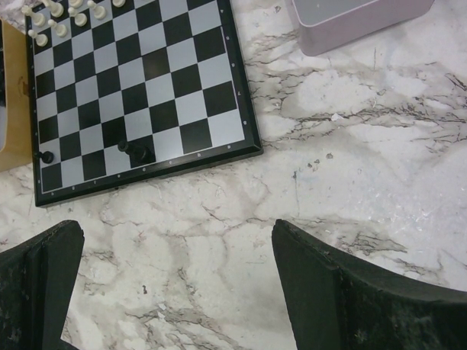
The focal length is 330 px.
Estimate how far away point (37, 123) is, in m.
0.424
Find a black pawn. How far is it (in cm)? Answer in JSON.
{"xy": [139, 152], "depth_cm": 35.6}
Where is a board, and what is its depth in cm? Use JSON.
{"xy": [139, 81], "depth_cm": 37.4}
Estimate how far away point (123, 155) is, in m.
0.368
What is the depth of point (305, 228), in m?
0.305
